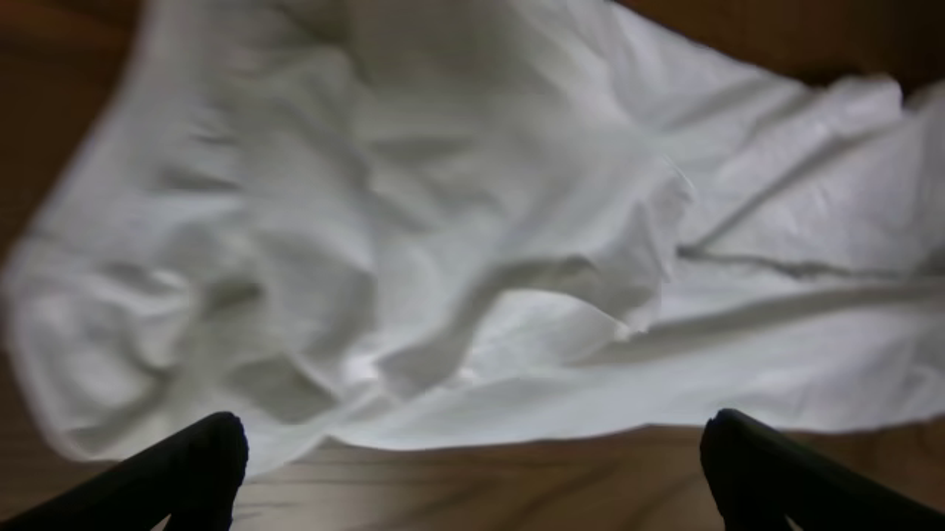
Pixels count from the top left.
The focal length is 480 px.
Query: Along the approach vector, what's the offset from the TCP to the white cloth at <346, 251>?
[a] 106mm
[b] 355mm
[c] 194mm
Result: [a]
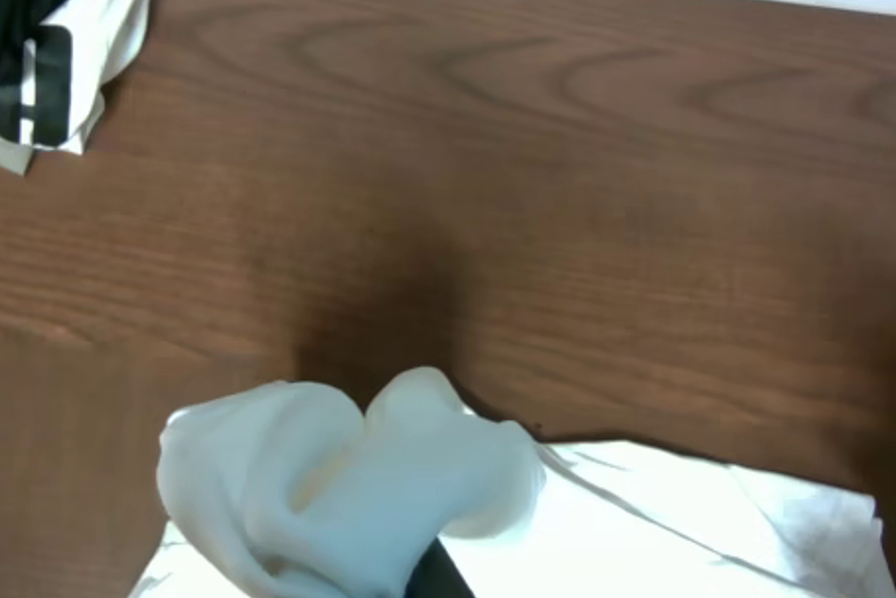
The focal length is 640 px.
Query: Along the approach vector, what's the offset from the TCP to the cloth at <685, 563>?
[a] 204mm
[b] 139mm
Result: [a]
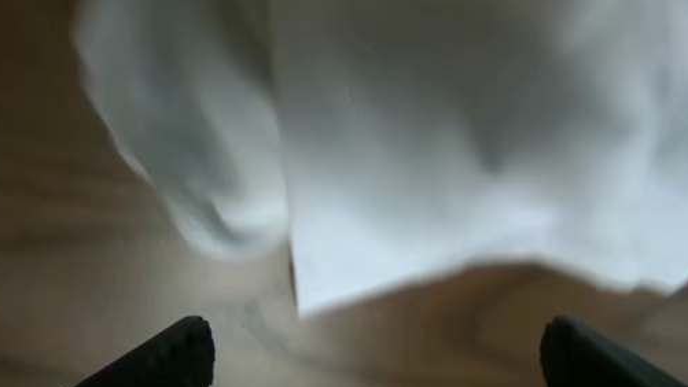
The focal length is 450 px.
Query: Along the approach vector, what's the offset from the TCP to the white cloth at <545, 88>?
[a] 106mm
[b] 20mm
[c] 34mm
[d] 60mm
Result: [a]
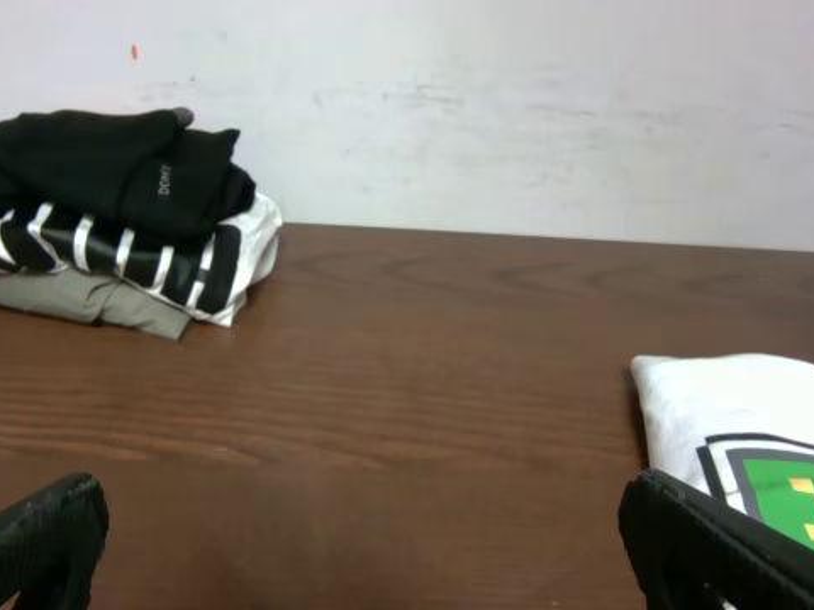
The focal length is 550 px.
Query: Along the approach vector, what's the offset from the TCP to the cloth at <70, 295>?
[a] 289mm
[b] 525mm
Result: [a]
